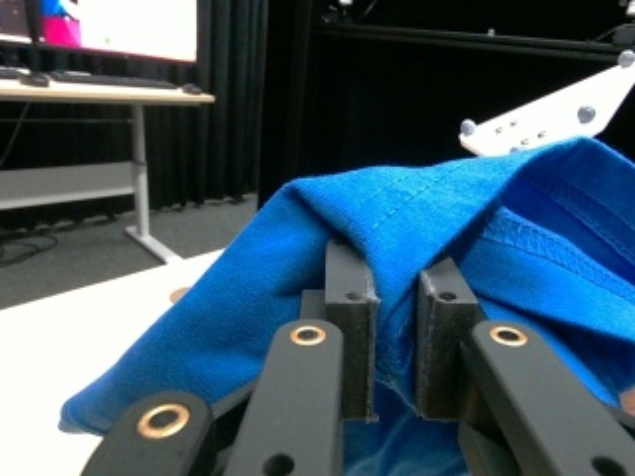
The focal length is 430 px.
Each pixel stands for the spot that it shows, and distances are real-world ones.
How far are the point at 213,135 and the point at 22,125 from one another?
96.3 cm

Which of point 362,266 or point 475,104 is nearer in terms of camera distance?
point 362,266

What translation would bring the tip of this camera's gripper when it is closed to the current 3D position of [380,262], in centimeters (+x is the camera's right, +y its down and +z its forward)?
(-0.4, -0.2, -2.6)

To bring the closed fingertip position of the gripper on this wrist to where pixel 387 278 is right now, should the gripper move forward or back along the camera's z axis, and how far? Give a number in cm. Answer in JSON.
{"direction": "back", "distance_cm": 2.9}

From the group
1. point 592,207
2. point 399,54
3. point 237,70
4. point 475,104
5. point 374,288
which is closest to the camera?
point 374,288

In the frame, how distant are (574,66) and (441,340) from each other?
123.2cm

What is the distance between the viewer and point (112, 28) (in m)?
1.790

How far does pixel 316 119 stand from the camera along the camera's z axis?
5.506 feet

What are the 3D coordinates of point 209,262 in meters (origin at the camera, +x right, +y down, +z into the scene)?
(-0.140, 0.032, 0.571)

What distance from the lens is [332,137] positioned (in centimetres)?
174.8

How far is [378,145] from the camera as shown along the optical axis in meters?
1.610

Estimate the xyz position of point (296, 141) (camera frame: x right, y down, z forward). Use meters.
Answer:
(-0.077, -0.371, 1.670)

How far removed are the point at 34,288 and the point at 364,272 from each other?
77.81 inches

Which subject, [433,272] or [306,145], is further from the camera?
[306,145]

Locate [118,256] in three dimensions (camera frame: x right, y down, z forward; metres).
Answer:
(-0.907, 0.086, 2.023)

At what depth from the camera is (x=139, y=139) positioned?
6.511 ft

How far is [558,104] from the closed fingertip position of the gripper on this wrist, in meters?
0.128

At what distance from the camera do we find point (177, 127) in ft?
7.974

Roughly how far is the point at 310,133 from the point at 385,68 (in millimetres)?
382

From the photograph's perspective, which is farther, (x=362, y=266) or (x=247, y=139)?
(x=247, y=139)

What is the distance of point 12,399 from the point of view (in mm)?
333

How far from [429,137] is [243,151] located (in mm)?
1606

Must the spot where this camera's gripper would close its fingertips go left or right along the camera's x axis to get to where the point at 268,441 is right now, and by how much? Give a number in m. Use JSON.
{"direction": "left", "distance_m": 0.022}

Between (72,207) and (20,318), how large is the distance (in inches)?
82.95

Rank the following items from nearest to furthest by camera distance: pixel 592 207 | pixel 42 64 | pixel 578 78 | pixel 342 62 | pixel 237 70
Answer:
pixel 592 207 → pixel 578 78 → pixel 342 62 → pixel 42 64 → pixel 237 70

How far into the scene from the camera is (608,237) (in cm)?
12.0

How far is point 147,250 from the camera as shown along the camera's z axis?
6.895 feet
